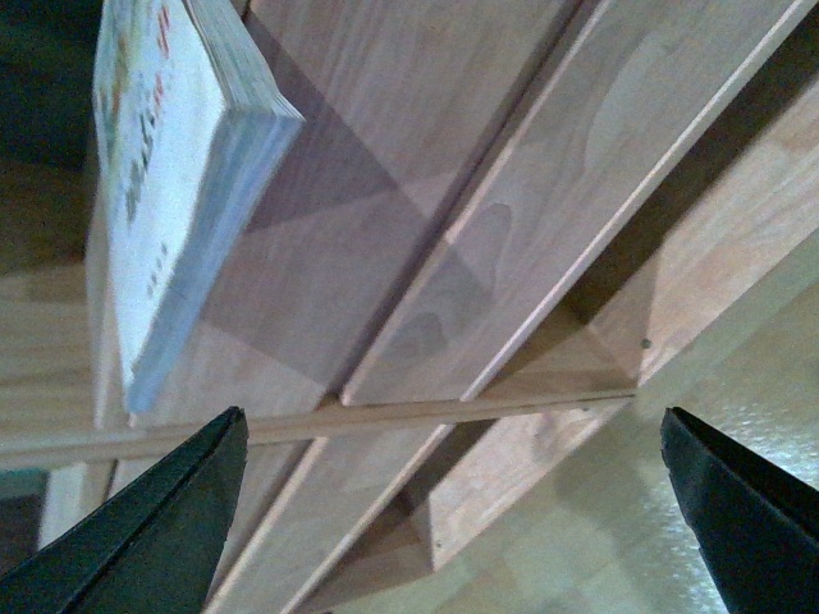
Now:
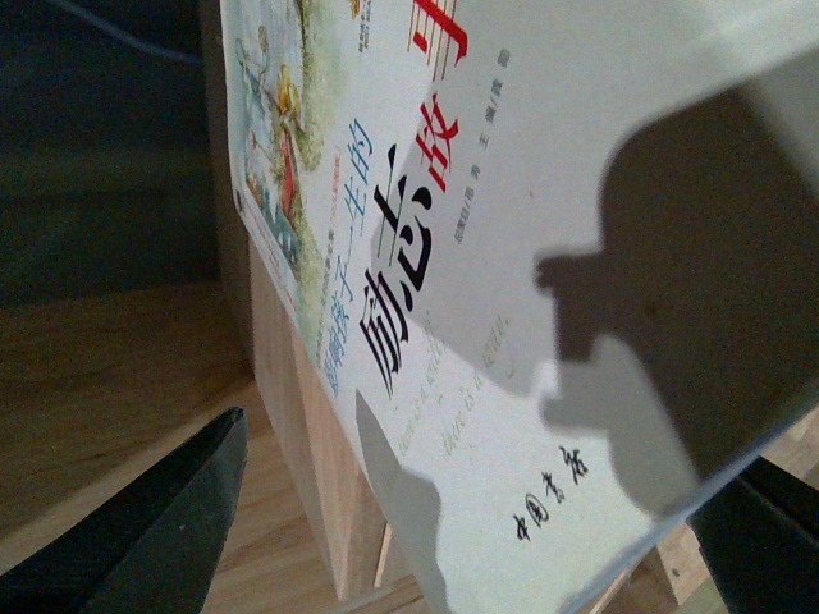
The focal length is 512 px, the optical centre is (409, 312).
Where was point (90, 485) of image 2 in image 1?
out of view
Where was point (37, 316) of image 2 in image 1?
out of view
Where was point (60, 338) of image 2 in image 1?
out of view
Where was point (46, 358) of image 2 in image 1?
out of view
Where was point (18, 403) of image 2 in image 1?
out of view
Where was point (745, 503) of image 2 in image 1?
on the gripper
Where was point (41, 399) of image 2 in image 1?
out of view
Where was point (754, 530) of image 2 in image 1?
on the gripper
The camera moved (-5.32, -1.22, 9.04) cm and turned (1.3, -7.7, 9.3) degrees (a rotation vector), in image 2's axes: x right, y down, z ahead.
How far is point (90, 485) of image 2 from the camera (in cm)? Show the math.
Same point in image 1: out of view, so can't triangulate
Depth ≈ 27.5 cm
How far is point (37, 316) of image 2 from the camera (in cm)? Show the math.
Same point in image 1: out of view, so can't triangulate
Depth ≈ 39.2 cm
